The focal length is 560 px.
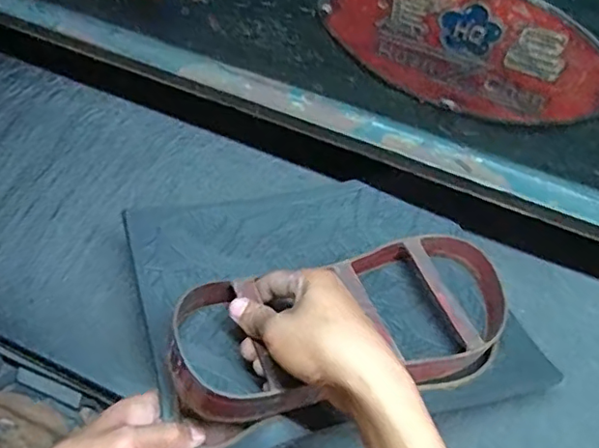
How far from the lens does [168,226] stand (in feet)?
1.717

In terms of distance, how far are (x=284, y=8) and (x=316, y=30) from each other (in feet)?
0.107

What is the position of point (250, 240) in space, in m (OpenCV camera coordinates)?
(-0.047, 0.016, 0.548)

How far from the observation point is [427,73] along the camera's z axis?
46.7 cm

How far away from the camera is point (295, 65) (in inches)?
21.01

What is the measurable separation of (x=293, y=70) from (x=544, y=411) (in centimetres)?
39.0

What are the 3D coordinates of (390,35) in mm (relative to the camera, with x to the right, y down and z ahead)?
(73, -151, 451)

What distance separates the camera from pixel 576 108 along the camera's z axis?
0.430 meters

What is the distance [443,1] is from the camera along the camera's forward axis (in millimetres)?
405

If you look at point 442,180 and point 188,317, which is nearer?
point 188,317

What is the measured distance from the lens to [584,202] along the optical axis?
0.498 m

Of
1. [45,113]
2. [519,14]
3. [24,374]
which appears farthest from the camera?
[45,113]

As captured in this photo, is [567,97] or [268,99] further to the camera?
[268,99]

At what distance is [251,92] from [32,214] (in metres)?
0.277

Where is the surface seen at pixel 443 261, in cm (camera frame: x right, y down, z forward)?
(14.0, 3.6, 54.6)

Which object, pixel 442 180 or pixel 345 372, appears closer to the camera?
pixel 345 372

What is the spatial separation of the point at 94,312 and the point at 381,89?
0.351 m

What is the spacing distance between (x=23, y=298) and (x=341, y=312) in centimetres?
37.2

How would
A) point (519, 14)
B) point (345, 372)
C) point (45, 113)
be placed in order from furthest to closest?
point (45, 113), point (519, 14), point (345, 372)

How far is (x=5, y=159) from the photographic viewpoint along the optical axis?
2.128ft

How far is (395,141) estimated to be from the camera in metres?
0.534

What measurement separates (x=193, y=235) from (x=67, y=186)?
19.6cm

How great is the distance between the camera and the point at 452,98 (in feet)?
1.555
